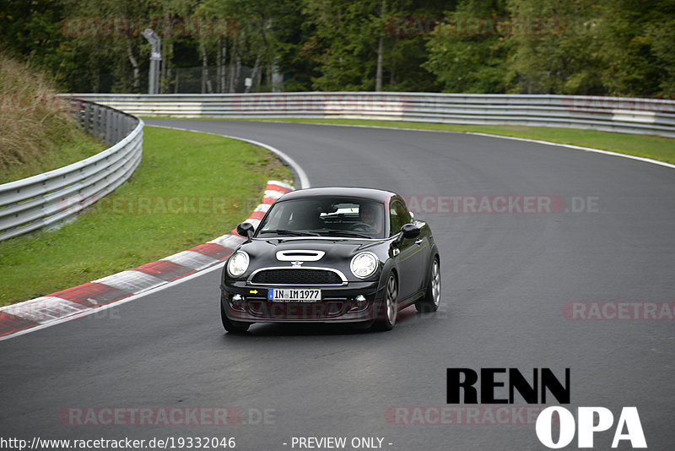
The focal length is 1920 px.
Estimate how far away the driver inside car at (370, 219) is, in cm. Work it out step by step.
Edge pixels: (372, 202), (372, 236)
Physical size ~ 35.7 cm
Apparent size = 236 - 202 = 34 px
Distance from the camera = focal length * physical size / apparent size = 1920 * 35.7 / 34 = 2016.0 cm
